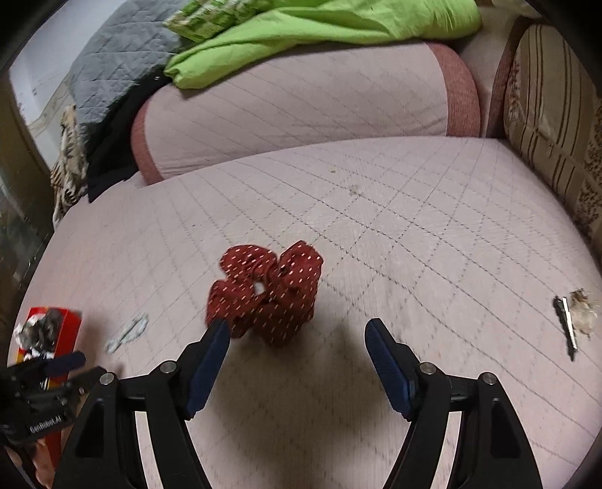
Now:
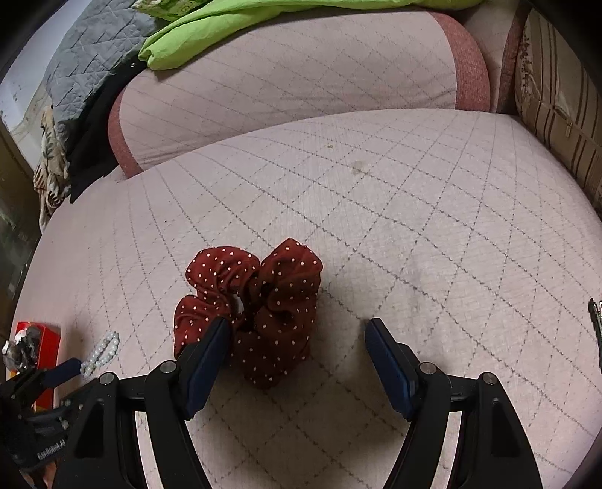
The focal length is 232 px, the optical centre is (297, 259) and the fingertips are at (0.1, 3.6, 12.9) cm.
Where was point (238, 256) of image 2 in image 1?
[260, 252]
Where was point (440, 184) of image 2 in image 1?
[418, 203]
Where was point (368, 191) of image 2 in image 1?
[361, 209]
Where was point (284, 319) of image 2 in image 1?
[296, 293]
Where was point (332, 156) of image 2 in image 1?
[334, 179]
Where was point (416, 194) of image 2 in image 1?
[398, 212]
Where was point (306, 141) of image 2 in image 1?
[313, 166]
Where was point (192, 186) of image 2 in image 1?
[216, 197]
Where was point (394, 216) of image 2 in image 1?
[378, 228]
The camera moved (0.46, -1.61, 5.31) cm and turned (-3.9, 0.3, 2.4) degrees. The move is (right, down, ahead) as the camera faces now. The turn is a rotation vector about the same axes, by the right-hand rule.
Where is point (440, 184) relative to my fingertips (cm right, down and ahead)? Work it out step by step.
In image 1: (418, 203)
Lens distortion: too large to triangulate
Depth ~ 16.3 cm
Right of the camera ~ 12.2 cm
Down from the camera ~ -6.4 cm
Offset = (right, down, depth) - fingertips = (12.2, -6.4, 16.3) - (0.1, 3.6, 12.9) = (12.1, -10.0, 3.4) cm
Between the fingers? no
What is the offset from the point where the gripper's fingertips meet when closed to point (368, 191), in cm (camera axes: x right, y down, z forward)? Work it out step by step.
In image 1: (361, 209)
Lens distortion: too large to triangulate
Depth ~ 17.6 cm
Right of the camera ~ 5.8 cm
Down from the camera ~ -5.5 cm
Offset = (right, down, depth) - fingertips = (5.8, -5.5, 17.6) - (0.1, 3.6, 12.9) = (5.7, -9.1, 4.7) cm
Between the fingers? no
